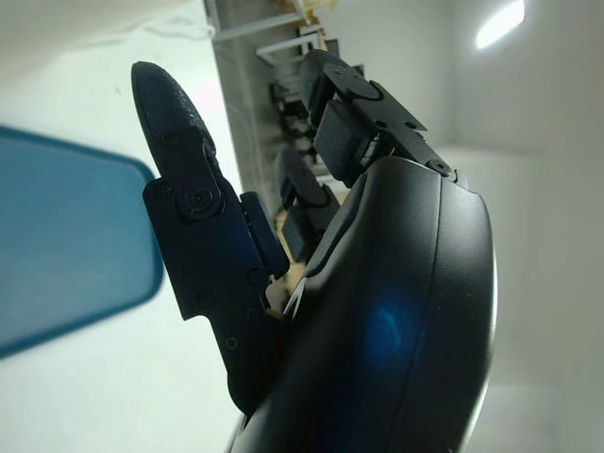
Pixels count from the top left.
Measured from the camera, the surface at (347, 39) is 168.6 inches away.
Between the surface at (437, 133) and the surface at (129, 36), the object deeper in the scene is the surface at (437, 133).
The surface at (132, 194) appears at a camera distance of 12.9 inches.
